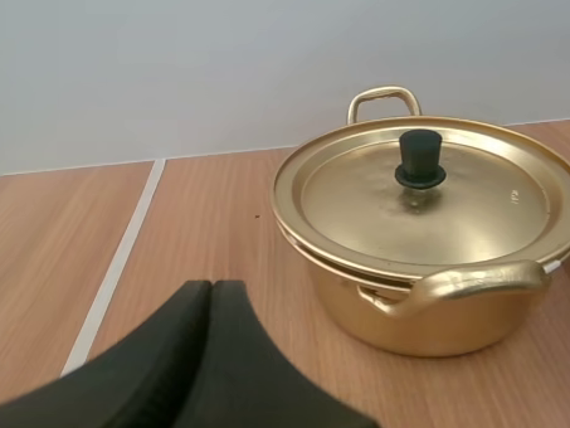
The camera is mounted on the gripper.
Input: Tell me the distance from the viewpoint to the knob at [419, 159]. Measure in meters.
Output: 0.266
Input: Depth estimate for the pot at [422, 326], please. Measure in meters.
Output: 0.244
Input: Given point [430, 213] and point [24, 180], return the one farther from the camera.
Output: point [24, 180]
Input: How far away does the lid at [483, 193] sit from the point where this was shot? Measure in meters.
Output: 0.268
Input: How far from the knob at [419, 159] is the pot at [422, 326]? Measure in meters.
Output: 0.087
